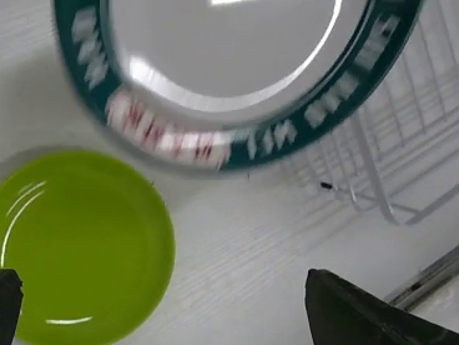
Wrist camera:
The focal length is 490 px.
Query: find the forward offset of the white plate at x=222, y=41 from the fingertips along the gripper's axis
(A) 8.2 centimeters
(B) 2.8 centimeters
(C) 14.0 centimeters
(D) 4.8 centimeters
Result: C
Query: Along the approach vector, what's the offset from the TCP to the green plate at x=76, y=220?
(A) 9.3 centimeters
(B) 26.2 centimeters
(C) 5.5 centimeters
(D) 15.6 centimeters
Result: D
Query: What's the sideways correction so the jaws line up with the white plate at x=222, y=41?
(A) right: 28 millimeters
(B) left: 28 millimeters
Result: A
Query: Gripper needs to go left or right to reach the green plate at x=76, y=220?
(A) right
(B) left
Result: B
